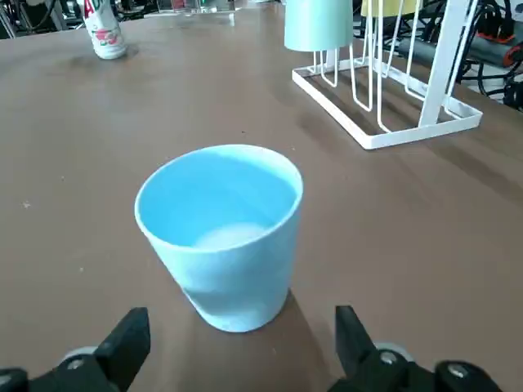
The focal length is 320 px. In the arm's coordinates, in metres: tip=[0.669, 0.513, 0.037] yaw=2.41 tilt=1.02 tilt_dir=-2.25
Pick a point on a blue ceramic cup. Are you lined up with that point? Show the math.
Blue ceramic cup: pixel (221, 232)
Spot straight below the gripper: (245, 308)
Offset right in the picture ~ -0.016 m
Offset up in the picture ~ 0.050 m
Picture right, in the arm's axes = (cos(yaw), sin(yaw)) = (cos(2.41), sin(2.41)) = (-0.744, 0.668)
Picture up, in the arm's axes = (-sin(yaw), cos(yaw)) = (-0.668, -0.744)
Move = offset right * picture right + offset up * picture up = -0.016 * (-0.744, 0.668) + 0.050 * (-0.668, -0.744) = (-0.021, -0.048) m
Target = tip + move = (0.669, 0.513) + (-0.021, -0.048) = (0.648, 0.465) m
Distance to move = sqrt((-0.021)**2 + (-0.048)**2) = 0.052 m
Lined up (within 0.02 m)? 0.052 >= 0.02, so no
